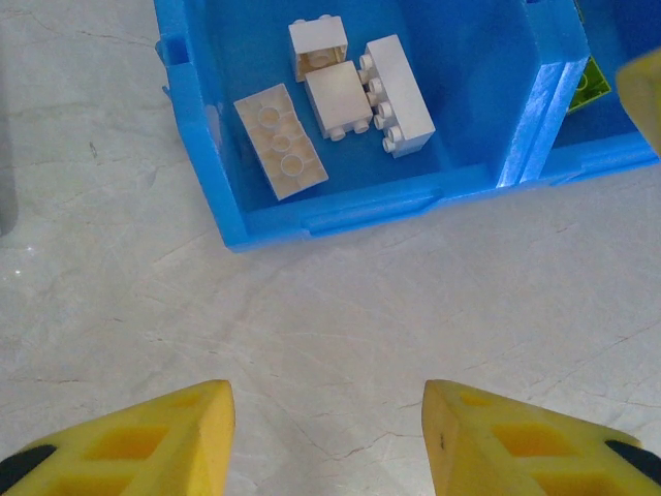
Q1. Ranking the point at [563, 93] and the point at [477, 307] by distance from the camera, which comes out farther? Answer in a sentence.
A1. It would be the point at [477, 307].

Q2. Ranking the point at [531, 152] and the point at [93, 137] by distance from the camera, which comes out farther? Answer in a sentence.
A2. It would be the point at [93, 137].

Q3. Give me the range from the camera to the point at [502, 221]. Give it in centimeters. Tell me briefly.
A3. Looks like 26.6cm.

Q4. depth of the point at [359, 343]
Give it in centimeters. Tell me briefly.
A4. 24.9cm.

Q5. Checking: how far is the point at [506, 335] from my camera right now (centimeters)? Answer in a sentence.
A5. It's 25.5cm away.

